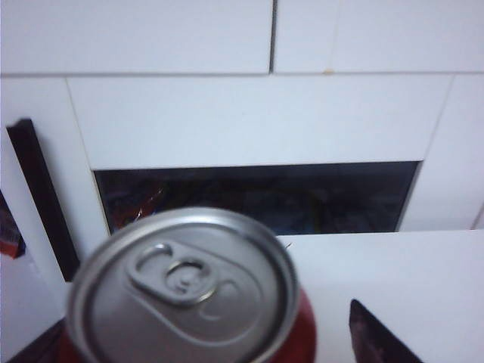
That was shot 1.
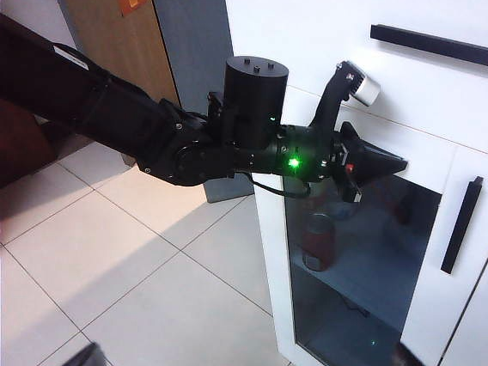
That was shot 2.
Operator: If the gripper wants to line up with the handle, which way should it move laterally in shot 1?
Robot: left
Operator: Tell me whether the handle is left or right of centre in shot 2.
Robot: right
